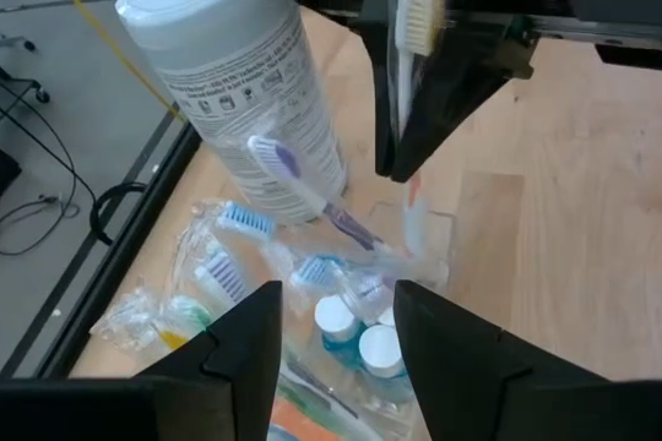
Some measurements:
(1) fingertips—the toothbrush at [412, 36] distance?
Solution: 11.1 cm.
